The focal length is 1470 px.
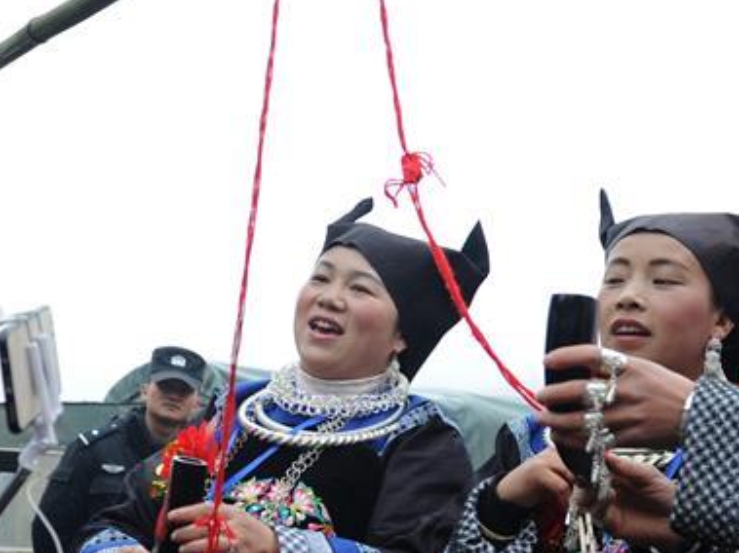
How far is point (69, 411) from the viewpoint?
9.04 metres

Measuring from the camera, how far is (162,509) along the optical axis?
3.20 m

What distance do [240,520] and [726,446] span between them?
126 cm

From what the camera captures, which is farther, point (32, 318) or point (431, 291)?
point (431, 291)

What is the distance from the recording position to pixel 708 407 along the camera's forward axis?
6.88ft

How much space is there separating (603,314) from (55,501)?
3621 mm

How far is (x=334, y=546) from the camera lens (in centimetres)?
312

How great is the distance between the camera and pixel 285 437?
11.2 feet

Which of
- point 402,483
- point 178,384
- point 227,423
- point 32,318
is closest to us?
point 32,318

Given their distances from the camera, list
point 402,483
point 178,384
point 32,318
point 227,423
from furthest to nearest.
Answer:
point 178,384 > point 402,483 > point 227,423 > point 32,318

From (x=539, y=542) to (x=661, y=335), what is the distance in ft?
1.54

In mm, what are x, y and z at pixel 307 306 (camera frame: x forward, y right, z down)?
(3623, -155, 75)

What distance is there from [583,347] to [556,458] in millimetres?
506

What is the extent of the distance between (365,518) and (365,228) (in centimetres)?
77

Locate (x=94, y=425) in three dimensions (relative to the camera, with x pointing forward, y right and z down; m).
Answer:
(8.81, -1.66, 0.90)

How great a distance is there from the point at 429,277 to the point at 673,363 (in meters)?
0.90

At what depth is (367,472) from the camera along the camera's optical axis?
3415 millimetres

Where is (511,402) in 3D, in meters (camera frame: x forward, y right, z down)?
(9.60, 0.92, 0.82)

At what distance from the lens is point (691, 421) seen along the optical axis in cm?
209

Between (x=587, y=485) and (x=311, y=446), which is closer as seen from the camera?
(x=587, y=485)

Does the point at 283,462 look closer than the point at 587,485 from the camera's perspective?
No

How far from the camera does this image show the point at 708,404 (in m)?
2.10

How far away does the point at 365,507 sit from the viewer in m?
3.39
